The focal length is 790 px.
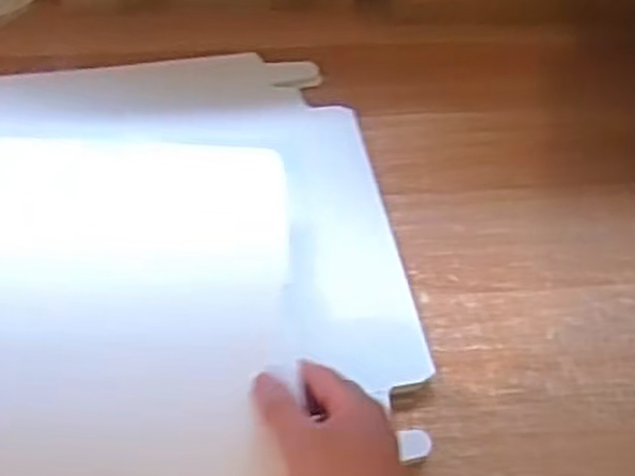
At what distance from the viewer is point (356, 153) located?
2.091ft

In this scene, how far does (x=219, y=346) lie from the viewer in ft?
1.634

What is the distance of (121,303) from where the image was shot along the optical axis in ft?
1.614

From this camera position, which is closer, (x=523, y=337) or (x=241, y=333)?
(x=241, y=333)

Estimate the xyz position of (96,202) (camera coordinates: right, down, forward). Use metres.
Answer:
(-0.151, -0.024, 0.523)

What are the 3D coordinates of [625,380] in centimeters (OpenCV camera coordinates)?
(21.8, 10.2, 61.3)

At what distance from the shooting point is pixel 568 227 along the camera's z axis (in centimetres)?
65.8

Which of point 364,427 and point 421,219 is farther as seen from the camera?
point 421,219

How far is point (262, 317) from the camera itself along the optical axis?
0.507 meters

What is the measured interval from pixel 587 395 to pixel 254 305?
0.255m

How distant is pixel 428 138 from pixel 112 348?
0.324 meters

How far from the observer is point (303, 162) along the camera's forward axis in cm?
62.2

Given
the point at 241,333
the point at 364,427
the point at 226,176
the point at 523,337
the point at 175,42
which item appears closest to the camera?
the point at 364,427

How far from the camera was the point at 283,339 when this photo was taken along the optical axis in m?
0.501

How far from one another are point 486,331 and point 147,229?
26.2 centimetres

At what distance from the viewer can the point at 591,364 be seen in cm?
61.6

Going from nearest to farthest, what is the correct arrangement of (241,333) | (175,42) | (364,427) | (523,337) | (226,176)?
(364,427)
(241,333)
(226,176)
(523,337)
(175,42)

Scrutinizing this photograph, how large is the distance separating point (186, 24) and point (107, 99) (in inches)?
4.34

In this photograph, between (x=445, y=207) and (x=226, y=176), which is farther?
(x=445, y=207)

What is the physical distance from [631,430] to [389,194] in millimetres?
235

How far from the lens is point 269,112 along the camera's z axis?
64.3 centimetres

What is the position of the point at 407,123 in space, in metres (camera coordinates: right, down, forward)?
(0.072, -0.096, 0.676)

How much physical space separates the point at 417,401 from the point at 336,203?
15.6cm
